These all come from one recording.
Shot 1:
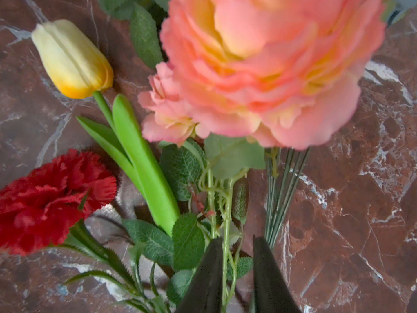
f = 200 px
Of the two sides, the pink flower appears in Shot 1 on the right.
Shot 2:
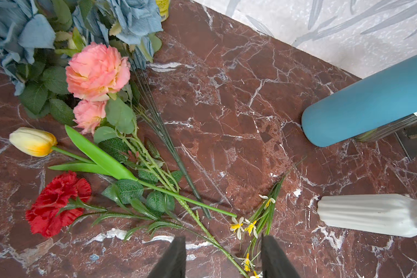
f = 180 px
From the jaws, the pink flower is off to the left as seen in the photo.
